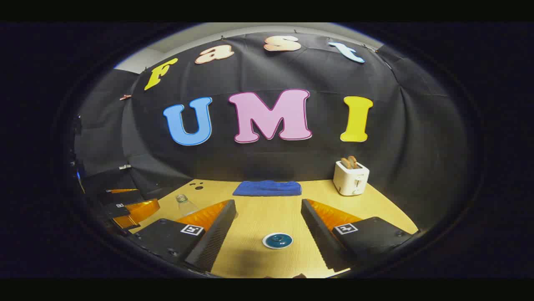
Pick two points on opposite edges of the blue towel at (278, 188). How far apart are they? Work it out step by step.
Real size ≈ 37.3 cm
Opposite edges: (236, 188), (301, 188)
Size in the image = 301 - 236 = 65 px
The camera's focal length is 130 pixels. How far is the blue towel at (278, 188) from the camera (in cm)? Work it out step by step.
Distance from the camera = focal length · real size / size in the image = 130 · 37.3 / 65 = 74.6 cm
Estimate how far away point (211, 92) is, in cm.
58.7
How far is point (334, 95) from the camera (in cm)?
53.7
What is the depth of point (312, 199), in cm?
61.9
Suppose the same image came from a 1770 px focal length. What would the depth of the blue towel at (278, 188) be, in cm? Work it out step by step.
Distance from the camera = focal length · real size / size in the image = 1770 · 37.3 / 65 = 1015.7 cm
